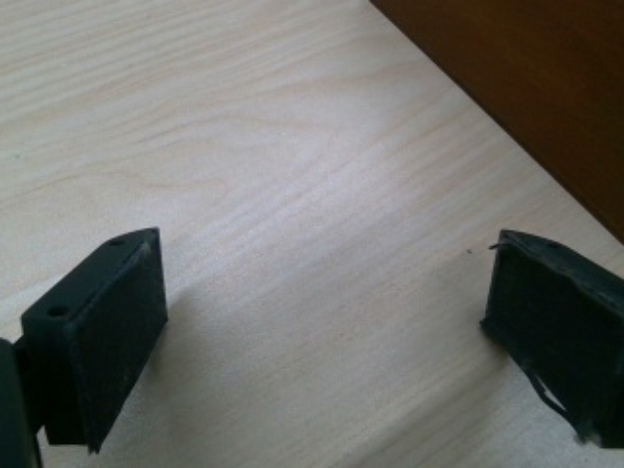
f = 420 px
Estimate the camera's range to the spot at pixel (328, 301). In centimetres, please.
10.3 centimetres
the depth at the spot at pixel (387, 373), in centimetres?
9.5 centimetres
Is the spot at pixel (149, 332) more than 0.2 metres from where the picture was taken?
no
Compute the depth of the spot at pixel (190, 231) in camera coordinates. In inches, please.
4.3 inches
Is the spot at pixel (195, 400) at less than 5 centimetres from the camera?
no
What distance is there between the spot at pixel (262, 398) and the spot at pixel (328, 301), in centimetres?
2.7 centimetres
